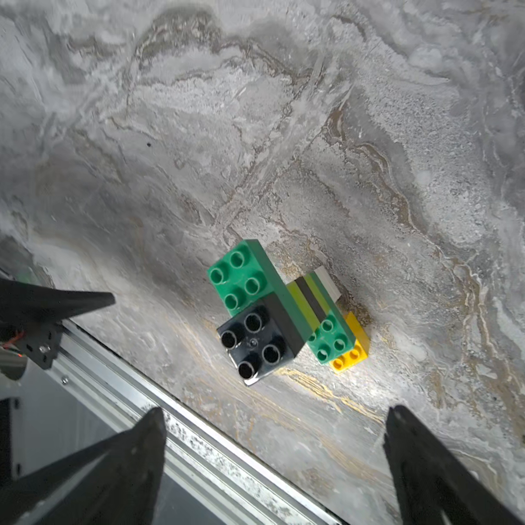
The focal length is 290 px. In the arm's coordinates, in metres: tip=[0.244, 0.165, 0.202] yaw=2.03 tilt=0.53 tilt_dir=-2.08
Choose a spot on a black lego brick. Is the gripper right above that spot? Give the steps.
Black lego brick: pixel (250, 336)
Going straight down, the gripper lands at: (335, 325)
Error right in the picture ≈ -0.030 m
Error up in the picture ≈ 0.013 m (measured in the arm's xy plane; from this camera angle, the point appears below the landing spot)
Picture right, in the arm's axes = (cos(yaw), sin(yaw)) = (cos(2.03), sin(2.03)) = (-0.443, 0.896)
Picture up, in the arm's axes = (-sin(yaw), cos(yaw)) = (-0.896, -0.443)
Move = error right * picture right + error up * picture up = -0.030 * (-0.443, 0.896) + 0.013 * (-0.896, -0.443) = (0.002, -0.033) m
Target = tip + move = (0.244, 0.165) + (0.002, -0.033) = (0.246, 0.132) m
Length of the move = sqrt(0.002^2 + (-0.033)^2) = 0.033 m
Lined up (within 0.02 m)? 0.033 >= 0.02, so no
